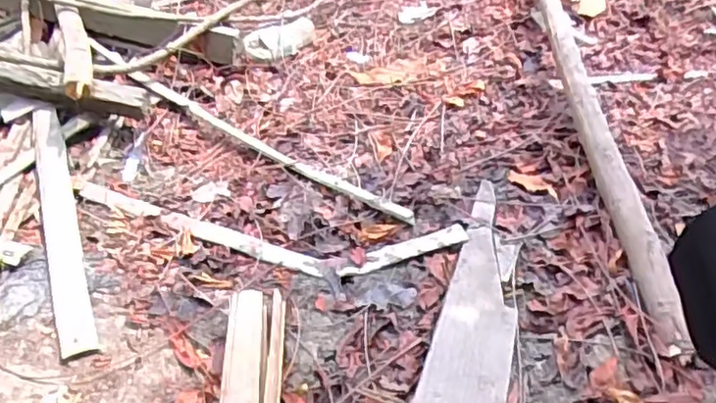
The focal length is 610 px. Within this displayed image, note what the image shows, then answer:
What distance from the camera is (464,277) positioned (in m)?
0.838

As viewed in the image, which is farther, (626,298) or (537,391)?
(626,298)

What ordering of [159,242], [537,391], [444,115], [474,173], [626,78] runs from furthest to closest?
1. [626,78]
2. [444,115]
3. [474,173]
4. [159,242]
5. [537,391]

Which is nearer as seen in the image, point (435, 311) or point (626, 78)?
point (435, 311)

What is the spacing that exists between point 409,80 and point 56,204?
2.490ft

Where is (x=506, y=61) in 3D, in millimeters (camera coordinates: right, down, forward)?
(334, -316, 1385)

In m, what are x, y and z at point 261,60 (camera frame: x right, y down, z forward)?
(-0.228, -0.332, 1.430)

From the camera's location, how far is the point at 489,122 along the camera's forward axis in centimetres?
118.2

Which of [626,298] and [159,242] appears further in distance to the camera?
[159,242]

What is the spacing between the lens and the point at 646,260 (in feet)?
2.830

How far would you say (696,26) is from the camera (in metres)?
1.581

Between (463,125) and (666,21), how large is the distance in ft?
2.605

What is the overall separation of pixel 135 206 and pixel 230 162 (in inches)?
7.84

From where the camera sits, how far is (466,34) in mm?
1513

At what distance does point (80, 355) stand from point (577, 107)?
2.874ft

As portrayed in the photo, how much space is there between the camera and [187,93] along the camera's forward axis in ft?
4.507

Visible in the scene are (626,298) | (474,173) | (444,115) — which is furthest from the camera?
(444,115)

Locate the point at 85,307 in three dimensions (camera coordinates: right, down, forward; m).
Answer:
(-0.381, 0.148, 0.850)

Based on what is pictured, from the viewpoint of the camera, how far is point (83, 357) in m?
0.790

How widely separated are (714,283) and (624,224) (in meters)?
0.392

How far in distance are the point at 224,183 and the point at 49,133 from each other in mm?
357

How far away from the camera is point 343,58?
1.458 meters

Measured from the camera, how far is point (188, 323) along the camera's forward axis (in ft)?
2.731
